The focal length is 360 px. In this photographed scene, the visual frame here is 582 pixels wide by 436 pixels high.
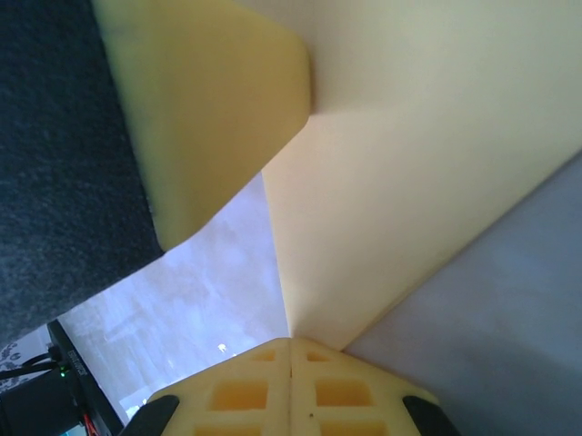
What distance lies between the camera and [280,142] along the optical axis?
62 millimetres

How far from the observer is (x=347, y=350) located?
82 millimetres

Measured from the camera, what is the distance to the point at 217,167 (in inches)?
1.86

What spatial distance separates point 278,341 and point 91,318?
0.250 m

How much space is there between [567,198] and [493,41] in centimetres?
2.3

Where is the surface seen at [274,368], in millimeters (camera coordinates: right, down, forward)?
(-4, 30, 73)

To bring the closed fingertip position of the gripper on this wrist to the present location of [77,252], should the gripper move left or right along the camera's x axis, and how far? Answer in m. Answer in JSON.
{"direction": "left", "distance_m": 0.022}

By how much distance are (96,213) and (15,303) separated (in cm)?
1.1

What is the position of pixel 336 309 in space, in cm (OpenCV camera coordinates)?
(1.0, 2.0, 8.1)

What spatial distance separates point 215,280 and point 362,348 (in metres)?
0.057

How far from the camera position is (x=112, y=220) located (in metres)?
0.036

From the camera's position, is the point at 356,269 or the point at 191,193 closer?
the point at 191,193

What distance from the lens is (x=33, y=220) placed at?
3.2 cm

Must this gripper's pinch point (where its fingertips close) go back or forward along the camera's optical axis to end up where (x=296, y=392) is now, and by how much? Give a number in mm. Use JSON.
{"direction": "back", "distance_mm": 29}

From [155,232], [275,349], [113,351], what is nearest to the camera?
[155,232]

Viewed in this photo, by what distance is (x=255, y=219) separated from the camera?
0.310ft

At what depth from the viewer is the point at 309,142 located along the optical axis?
0.074 m

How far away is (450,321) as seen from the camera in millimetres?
62

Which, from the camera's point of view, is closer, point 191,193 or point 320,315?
point 191,193

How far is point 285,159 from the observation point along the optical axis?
81mm

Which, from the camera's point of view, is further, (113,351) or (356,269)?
(113,351)

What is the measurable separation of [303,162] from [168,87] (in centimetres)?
4.2

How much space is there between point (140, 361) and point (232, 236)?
147 millimetres

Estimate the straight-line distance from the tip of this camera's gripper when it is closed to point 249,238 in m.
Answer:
0.033

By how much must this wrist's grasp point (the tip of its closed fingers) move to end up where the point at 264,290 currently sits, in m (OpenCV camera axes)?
(-0.008, -0.016, 0.007)

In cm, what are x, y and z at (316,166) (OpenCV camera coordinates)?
(0.5, -1.1, 7.5)

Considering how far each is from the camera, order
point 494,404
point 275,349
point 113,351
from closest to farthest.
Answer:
1. point 494,404
2. point 275,349
3. point 113,351
